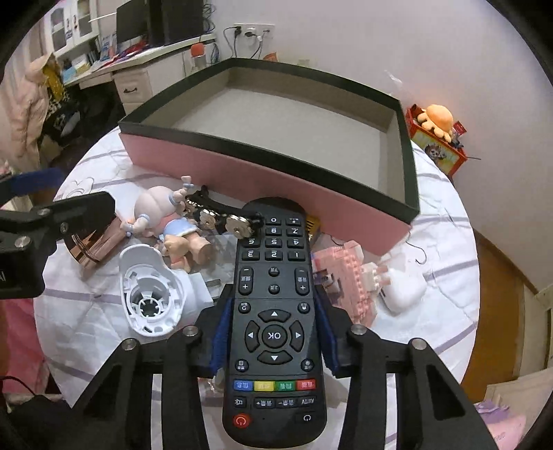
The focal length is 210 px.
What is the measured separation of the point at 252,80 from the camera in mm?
283

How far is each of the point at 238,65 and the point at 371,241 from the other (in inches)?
13.30

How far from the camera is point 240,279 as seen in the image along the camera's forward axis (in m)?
0.109

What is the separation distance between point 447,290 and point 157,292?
0.781 feet

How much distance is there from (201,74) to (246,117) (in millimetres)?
103

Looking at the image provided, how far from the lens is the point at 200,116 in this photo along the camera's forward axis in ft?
0.798

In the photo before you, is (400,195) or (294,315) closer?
(294,315)

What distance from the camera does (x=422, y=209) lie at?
0.629 ft

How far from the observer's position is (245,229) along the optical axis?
0.404ft

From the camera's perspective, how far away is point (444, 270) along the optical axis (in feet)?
0.518

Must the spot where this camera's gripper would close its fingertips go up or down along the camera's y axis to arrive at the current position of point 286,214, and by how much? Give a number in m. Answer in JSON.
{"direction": "up", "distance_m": 0.052}

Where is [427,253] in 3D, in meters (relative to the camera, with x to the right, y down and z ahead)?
(0.149, 0.016, 0.166)

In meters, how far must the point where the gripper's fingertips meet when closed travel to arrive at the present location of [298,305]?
0.032

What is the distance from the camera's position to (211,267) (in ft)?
0.490

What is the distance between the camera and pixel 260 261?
0.118 m

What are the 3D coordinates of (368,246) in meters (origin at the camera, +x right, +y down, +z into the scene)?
(0.077, 0.007, 0.159)

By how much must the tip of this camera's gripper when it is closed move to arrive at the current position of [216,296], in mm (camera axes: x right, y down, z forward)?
(-40, 3, 10)

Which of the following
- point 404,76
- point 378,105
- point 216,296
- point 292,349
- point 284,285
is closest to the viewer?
point 292,349

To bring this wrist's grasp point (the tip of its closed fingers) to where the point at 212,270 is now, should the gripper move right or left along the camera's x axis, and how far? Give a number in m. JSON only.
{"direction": "left", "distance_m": 0.044}

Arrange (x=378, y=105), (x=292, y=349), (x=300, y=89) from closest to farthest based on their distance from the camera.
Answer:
1. (x=292, y=349)
2. (x=378, y=105)
3. (x=300, y=89)

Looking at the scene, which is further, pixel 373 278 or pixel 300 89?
pixel 300 89

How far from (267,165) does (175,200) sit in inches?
2.81

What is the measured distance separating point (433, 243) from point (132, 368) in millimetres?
247

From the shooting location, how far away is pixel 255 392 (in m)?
0.073

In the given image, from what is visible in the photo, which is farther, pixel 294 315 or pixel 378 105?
pixel 378 105

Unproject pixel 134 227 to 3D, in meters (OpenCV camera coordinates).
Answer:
(-0.096, -0.007, 0.126)
